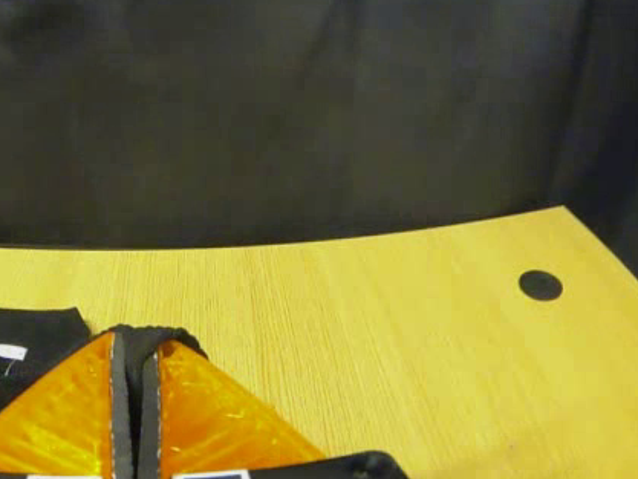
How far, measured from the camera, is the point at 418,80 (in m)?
0.533

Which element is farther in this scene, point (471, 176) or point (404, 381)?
point (471, 176)

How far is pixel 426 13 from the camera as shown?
1.606 feet

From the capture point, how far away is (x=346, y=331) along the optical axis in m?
0.459

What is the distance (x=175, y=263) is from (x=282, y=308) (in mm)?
137

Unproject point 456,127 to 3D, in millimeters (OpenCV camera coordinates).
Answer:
(172, -139, 580)

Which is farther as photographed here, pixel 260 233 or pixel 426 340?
pixel 260 233

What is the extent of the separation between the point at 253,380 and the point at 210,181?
0.265 m

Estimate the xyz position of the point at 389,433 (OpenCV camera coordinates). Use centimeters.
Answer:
(6.5, 16.2, 35.2)

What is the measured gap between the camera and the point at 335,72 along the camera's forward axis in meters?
0.506

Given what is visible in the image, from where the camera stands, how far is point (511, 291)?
1.714ft

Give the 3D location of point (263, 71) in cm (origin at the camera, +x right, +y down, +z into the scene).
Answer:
(-4.9, -19.3, 48.7)

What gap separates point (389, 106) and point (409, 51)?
72 mm

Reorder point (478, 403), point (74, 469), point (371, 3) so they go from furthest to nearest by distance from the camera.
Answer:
point (371, 3)
point (478, 403)
point (74, 469)

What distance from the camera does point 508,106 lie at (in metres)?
0.581

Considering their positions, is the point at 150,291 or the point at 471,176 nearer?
the point at 150,291

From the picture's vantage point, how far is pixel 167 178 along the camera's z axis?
0.533 m

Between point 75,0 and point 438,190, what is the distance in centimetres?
48.4

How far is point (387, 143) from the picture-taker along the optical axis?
0.570m

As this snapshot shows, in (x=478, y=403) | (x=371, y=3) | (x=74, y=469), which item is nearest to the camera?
(x=74, y=469)

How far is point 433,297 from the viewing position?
51.1 centimetres

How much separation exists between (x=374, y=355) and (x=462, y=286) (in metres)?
0.151

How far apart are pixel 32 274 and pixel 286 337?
0.283m
